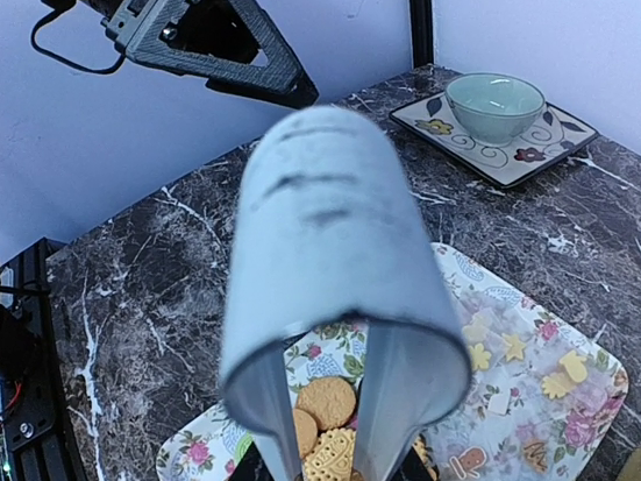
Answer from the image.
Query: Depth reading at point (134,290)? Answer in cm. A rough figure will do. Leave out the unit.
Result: 38
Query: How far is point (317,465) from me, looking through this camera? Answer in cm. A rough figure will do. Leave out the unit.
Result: 22
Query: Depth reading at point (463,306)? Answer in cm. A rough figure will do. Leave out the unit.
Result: 30
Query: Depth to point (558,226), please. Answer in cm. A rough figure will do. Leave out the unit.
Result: 35
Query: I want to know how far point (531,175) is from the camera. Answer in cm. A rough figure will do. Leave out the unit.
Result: 38
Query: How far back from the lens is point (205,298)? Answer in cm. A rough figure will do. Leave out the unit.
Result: 36
